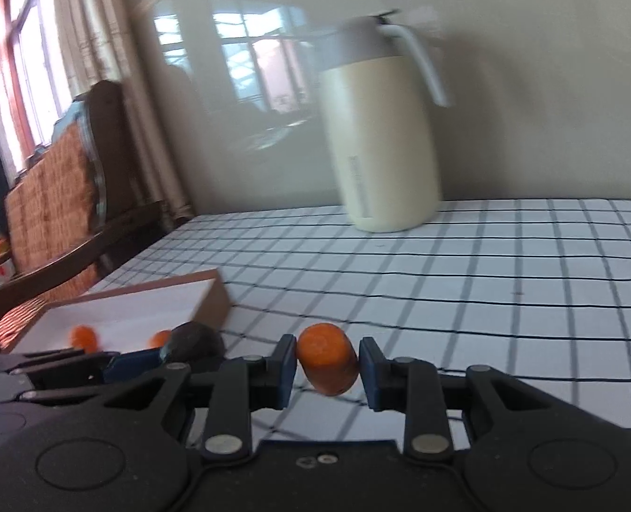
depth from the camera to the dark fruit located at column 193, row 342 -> 18 centimeters
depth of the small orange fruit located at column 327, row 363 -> 12 centimeters
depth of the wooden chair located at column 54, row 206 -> 87 centimeters
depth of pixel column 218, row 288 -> 35 centimeters
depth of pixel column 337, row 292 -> 35 centimeters
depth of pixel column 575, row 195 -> 40 centimeters
